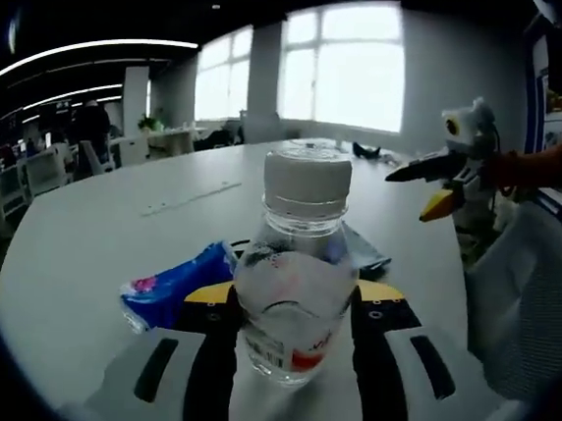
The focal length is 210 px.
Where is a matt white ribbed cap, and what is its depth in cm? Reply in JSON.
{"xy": [308, 180], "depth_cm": 6.7}
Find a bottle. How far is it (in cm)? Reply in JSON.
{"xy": [294, 273], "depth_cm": 7.4}
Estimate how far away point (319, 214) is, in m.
0.070
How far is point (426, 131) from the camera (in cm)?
178.3
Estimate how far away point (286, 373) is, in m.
0.097
